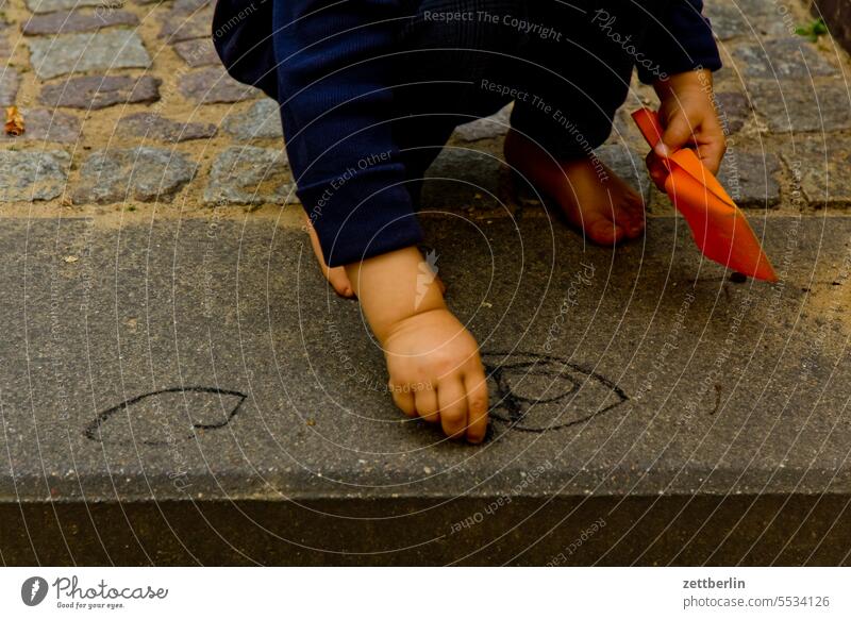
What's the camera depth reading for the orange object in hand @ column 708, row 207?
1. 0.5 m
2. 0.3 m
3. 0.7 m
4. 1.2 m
4
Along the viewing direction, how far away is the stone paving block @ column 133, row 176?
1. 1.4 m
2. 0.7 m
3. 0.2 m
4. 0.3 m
1
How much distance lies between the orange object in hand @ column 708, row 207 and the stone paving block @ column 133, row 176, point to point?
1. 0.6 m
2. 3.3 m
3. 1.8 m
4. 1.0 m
1
